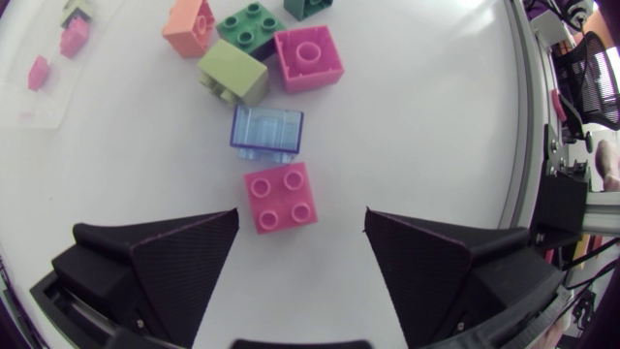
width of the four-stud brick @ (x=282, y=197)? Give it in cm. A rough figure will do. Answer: Around 3 centimetres across.
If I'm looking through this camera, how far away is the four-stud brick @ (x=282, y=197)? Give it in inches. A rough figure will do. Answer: Roughly 4 inches.
